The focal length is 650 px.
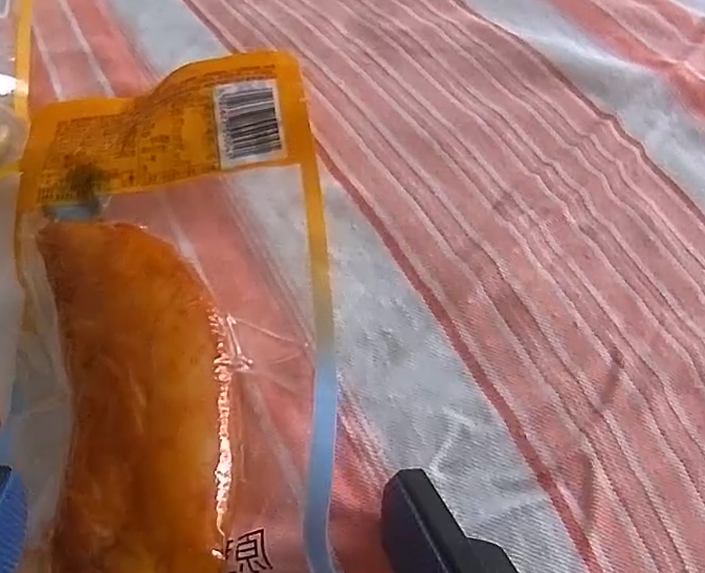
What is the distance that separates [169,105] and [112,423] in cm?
10.2

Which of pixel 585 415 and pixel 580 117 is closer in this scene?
pixel 585 415

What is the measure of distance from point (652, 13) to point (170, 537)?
0.233m

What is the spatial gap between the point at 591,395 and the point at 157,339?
92 mm

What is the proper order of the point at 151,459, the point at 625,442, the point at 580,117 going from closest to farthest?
the point at 151,459 → the point at 625,442 → the point at 580,117

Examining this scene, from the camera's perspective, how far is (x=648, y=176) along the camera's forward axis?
0.547 ft

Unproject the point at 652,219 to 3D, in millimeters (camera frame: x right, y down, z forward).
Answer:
(81, -18, 158)

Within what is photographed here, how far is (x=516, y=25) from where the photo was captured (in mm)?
209

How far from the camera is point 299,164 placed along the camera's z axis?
17.6cm

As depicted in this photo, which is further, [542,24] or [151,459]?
[542,24]

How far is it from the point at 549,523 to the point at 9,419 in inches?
4.93

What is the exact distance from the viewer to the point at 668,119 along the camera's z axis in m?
0.178

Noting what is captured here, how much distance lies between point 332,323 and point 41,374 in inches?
2.85

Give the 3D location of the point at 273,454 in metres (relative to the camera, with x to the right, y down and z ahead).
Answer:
(-0.016, 0.035, 0.132)

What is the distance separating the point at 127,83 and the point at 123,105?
3.0 centimetres

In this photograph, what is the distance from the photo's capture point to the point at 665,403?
13.1 cm

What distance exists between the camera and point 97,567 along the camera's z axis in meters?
0.098

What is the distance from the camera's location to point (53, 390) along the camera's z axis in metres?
0.140

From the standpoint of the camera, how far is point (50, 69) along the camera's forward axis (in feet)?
0.747

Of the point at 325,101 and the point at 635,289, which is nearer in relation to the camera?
the point at 635,289

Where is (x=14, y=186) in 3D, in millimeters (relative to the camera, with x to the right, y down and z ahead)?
(-109, -34, 189)

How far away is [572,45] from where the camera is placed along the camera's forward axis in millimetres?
201

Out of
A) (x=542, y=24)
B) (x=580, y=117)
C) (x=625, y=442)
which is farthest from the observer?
(x=542, y=24)
